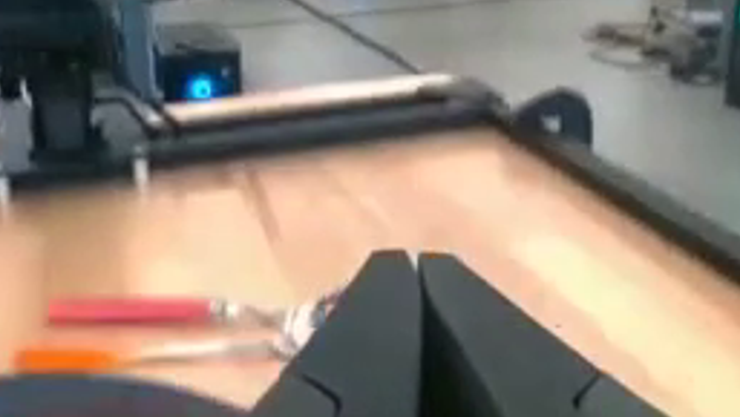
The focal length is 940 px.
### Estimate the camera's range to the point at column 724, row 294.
around 53.7 centimetres

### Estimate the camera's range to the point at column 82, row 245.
around 63.6 centimetres

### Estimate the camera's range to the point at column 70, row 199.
around 70.8 centimetres

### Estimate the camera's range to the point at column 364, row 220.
around 65.0 centimetres

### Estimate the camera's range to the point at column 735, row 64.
around 343.9 centimetres

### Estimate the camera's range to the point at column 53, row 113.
around 72.8 centimetres

